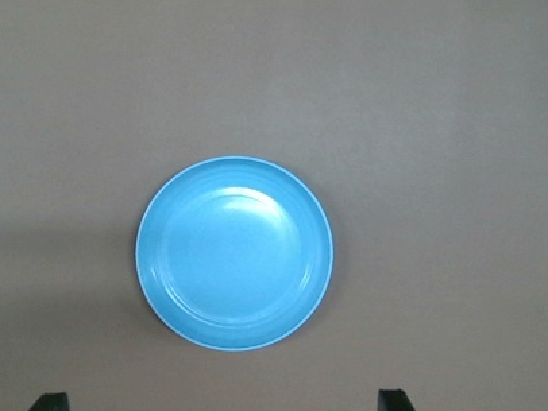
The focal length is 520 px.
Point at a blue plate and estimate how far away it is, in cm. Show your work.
Location: (236, 254)
Edges: (135, 254), (334, 254)
Apparent size = 334 - 135 = 199 px
True size ~ 19.9 cm
Depth = focal length * true size / apparent size = 520 * 19.9 / 199 = 52.0 cm
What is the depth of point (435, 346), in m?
0.560
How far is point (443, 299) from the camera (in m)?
0.557
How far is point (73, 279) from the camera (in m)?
0.541
